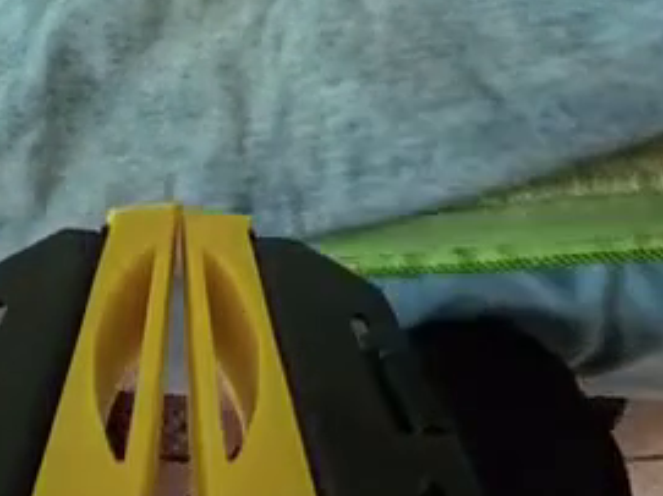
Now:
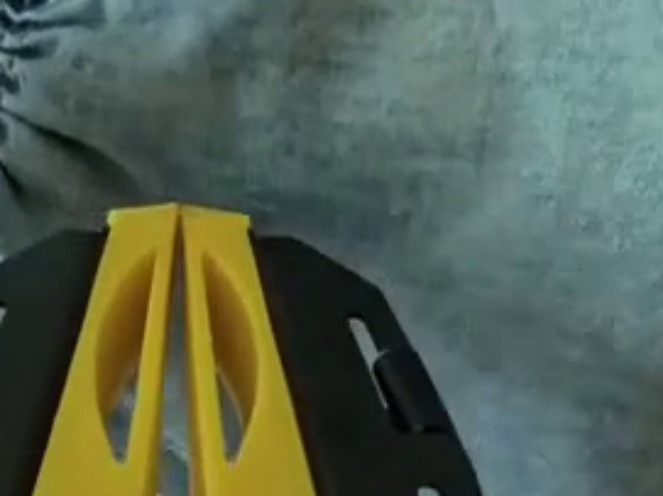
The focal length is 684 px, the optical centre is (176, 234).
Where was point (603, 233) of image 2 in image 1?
[115, 34]
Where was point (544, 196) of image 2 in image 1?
[82, 33]
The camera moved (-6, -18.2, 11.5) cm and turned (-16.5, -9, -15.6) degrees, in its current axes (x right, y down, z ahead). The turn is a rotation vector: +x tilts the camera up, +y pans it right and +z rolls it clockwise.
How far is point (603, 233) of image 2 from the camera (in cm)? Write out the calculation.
Same point in image 1: (115, 34)
Lens distortion: too large to triangulate
Depth by eye ≈ 16.8 cm
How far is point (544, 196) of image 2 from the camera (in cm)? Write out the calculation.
Same point in image 1: (82, 33)
Lens distortion: too large to triangulate
Depth by eye ≈ 17.7 cm
